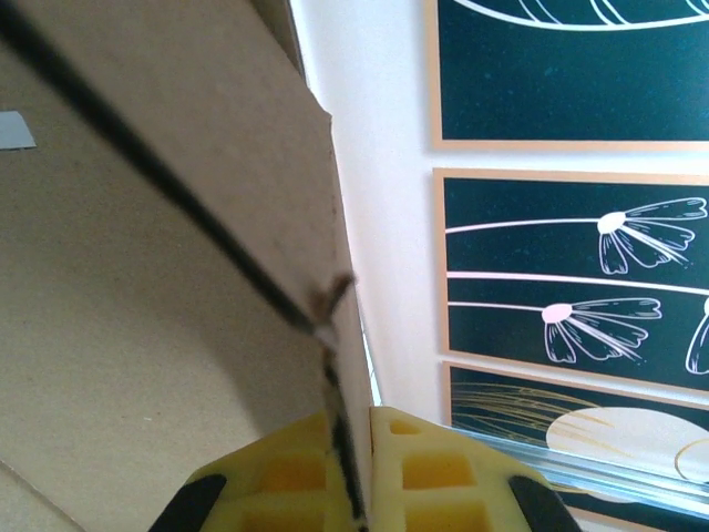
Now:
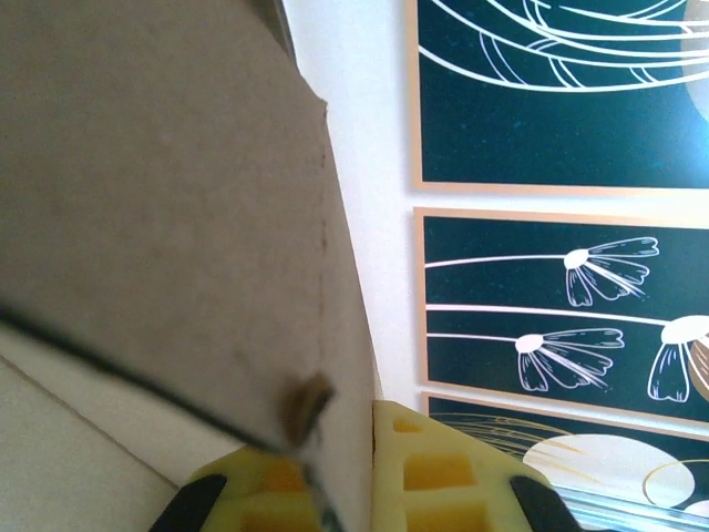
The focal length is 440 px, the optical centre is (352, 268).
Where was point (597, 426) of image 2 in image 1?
[628, 399]
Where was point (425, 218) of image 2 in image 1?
[446, 180]
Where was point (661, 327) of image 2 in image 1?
[705, 297]
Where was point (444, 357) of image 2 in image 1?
[466, 326]
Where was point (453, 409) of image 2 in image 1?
[475, 379]
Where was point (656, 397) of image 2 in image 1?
[694, 371]
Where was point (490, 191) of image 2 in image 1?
[516, 148]
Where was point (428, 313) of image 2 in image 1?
[449, 280]
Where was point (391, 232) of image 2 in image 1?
[409, 195]
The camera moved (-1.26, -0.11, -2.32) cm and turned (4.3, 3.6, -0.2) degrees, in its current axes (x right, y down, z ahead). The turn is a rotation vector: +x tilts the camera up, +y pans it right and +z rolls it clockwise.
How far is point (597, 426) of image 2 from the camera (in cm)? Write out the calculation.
In image 1: (628, 399)
Lens distortion: small
With the camera's turn undone = (628, 399) rotated by (-4.3, -3.6, 0.2) degrees = (597, 431)
Disparity in y = 431 - 426 = 5 px, too small to triangulate
Estimated depth ≈ 64.5 cm
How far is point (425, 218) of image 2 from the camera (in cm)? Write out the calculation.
In image 1: (446, 180)
Lens distortion: small
With the camera's turn undone = (446, 180) rotated by (-4.3, -3.6, 0.2) degrees = (417, 215)
Disparity in x = 417 - 425 = -8 px, too small to triangulate
Estimated depth ≈ 49.0 cm
